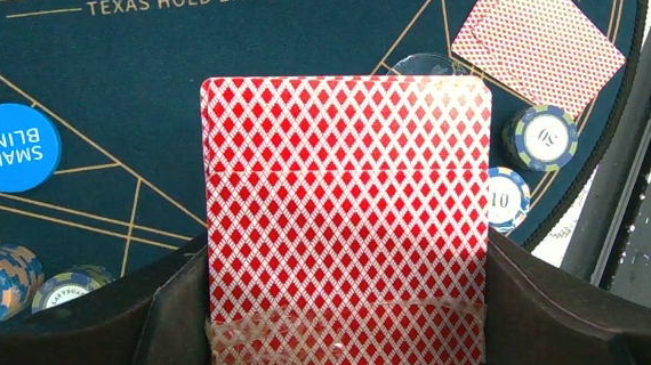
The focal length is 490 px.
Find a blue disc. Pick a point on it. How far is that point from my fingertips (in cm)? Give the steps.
Where the fingertips would meet: pixel (356, 221), depth ≈ 14.9 cm
Blue disc: pixel (13, 142), depth ≈ 27.2 cm
Forward = object depth − fingertip depth = 27.2 − 14.9 = 12.3 cm
Right of the fingertips ≈ -19.4 cm
Down from the fingertips ≈ -2.8 cm
Straight-line distance = √(forward² + right² + down²) = √(12.3² + (-19.4)² + (-2.8)²) = 23.1 cm
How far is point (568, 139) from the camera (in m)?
0.294
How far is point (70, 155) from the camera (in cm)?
28.1
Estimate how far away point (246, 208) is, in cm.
10.6
